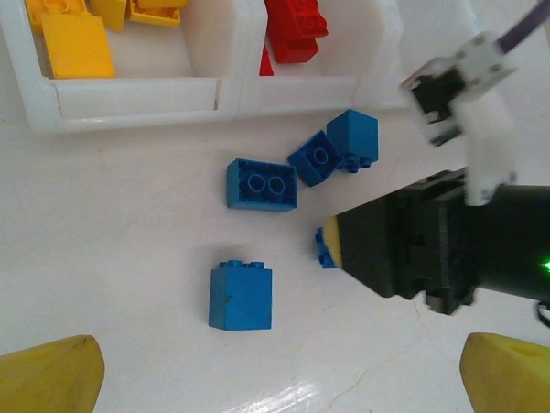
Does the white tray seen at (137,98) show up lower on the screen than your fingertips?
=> No.
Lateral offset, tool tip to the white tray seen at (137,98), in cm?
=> Left: 8 cm.
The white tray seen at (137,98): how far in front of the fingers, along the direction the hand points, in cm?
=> Around 15 cm.
